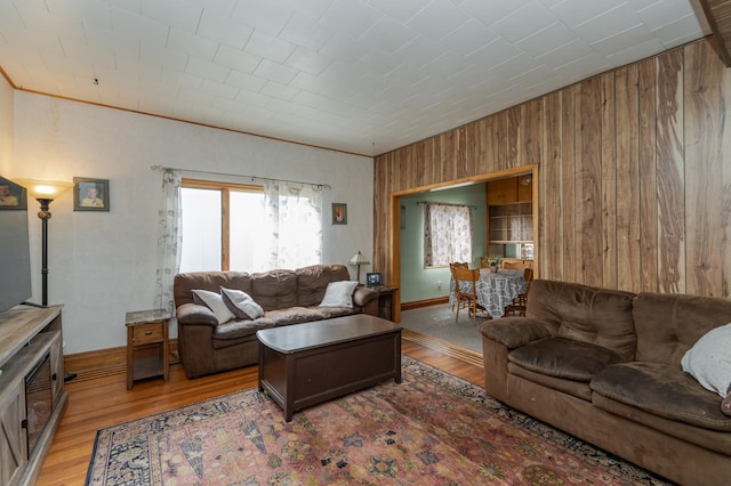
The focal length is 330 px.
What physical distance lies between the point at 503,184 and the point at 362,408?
6136 mm

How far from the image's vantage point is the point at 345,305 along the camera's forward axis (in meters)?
4.26

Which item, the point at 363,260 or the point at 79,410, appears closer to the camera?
the point at 79,410

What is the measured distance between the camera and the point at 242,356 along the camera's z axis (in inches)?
133

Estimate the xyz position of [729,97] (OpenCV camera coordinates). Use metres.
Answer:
(2.44, -0.98, 2.21)

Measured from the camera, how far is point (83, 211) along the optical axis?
338 cm

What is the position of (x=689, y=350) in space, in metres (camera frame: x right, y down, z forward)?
(2.01, 0.67, 2.04)

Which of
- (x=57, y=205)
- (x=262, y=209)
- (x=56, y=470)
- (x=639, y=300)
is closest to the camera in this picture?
(x=56, y=470)

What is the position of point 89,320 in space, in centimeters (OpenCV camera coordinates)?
(-285, 80, 341)

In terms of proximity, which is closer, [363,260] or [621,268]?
[621,268]

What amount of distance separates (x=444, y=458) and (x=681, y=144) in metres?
2.77

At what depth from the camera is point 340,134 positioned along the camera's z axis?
4391 mm

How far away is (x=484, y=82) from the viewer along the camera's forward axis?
2977 millimetres

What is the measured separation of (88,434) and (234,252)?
241 centimetres

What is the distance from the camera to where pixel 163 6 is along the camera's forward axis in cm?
197

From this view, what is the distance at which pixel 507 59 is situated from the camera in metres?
2.60

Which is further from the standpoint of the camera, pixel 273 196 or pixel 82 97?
pixel 273 196

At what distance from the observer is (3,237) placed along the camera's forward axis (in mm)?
1976

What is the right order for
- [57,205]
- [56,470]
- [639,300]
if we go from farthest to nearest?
[57,205]
[639,300]
[56,470]

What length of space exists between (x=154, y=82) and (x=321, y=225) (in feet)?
8.61

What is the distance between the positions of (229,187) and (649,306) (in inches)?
174

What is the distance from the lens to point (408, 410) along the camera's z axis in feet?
8.35

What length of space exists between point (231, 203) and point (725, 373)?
4.65m
